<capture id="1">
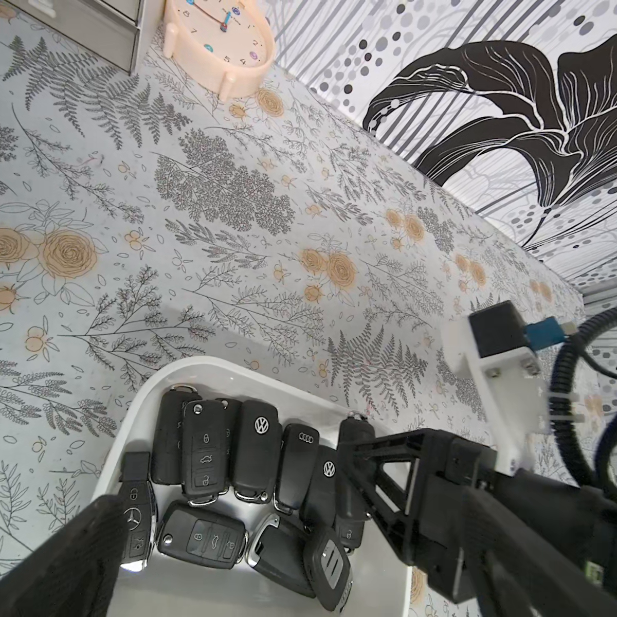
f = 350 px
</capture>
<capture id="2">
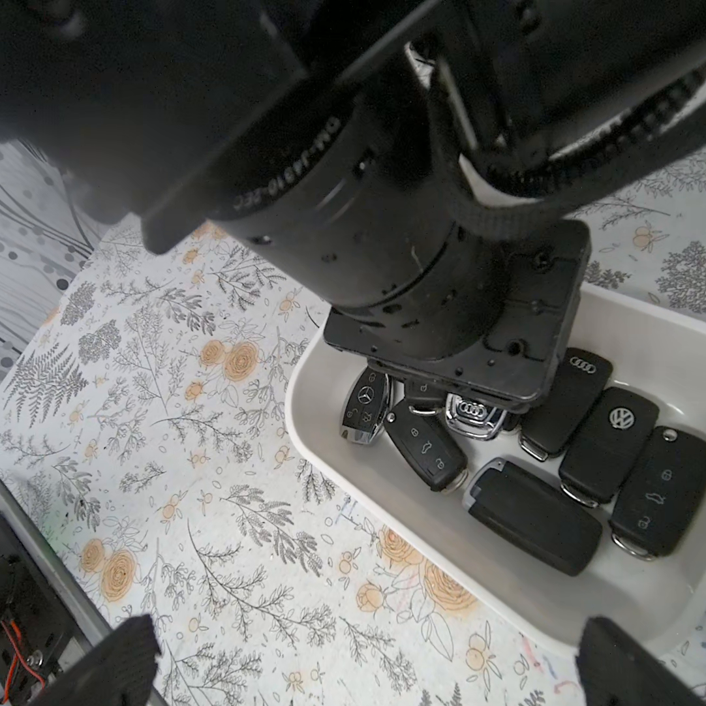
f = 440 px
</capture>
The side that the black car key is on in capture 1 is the left.
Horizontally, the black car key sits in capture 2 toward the right.
